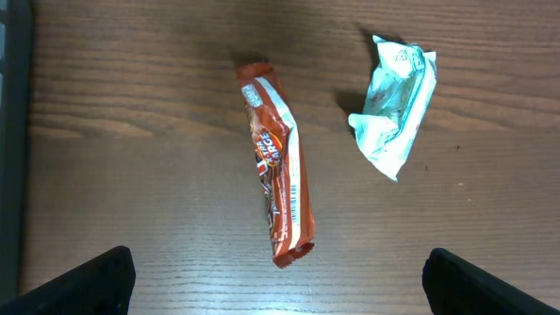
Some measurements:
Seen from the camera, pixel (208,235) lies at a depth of 27.4 centimeters.
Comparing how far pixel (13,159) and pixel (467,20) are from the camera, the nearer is pixel (13,159).
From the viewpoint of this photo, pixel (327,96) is 28.9 centimeters away.
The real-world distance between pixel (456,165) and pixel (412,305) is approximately 14.1 centimeters.
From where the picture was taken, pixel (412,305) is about 29.2 centimeters away.
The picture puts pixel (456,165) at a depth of 30.0 centimeters.
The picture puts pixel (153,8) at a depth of 27.5 centimeters.
